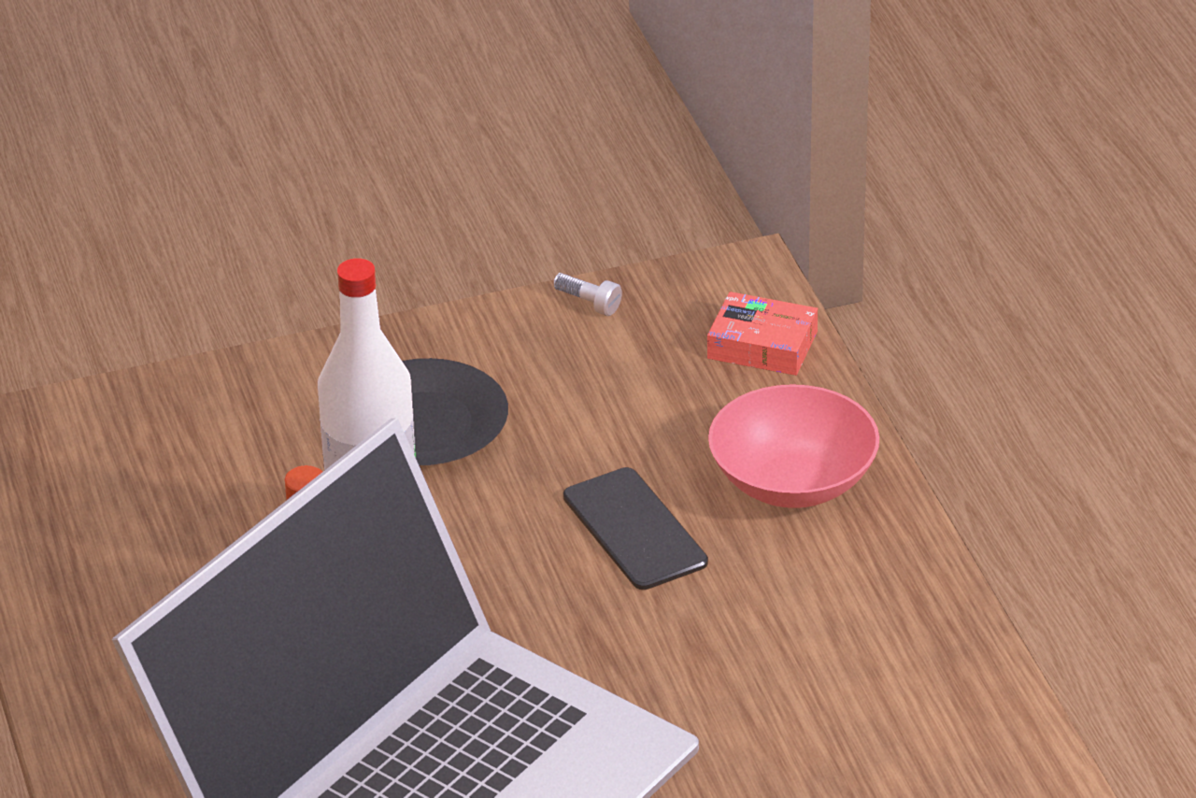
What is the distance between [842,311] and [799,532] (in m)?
1.455

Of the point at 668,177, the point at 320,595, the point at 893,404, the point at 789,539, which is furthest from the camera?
the point at 668,177

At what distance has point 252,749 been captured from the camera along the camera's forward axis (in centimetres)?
314.9

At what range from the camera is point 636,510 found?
3.448m

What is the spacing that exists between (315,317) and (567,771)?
69.18 inches

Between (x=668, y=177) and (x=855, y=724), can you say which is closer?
(x=855, y=724)

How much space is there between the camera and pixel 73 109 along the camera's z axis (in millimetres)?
5232

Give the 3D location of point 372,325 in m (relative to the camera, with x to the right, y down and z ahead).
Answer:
(-0.181, -0.059, 3.256)

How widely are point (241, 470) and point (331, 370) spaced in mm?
263

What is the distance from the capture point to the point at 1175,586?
4.470 meters

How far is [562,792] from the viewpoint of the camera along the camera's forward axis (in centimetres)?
317.8

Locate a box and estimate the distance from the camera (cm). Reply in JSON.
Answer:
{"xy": [762, 333], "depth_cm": 360.4}

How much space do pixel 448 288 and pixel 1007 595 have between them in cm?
85.5

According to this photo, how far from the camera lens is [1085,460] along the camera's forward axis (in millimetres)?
4642

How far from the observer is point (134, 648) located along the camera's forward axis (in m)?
3.067

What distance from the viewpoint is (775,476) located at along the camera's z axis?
348.7 cm

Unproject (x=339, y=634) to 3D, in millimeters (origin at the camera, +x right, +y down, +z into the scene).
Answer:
(-205, 187, 3212)

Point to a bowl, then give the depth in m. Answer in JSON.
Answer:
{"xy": [793, 444], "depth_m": 3.516}

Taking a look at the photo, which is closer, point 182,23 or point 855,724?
point 855,724
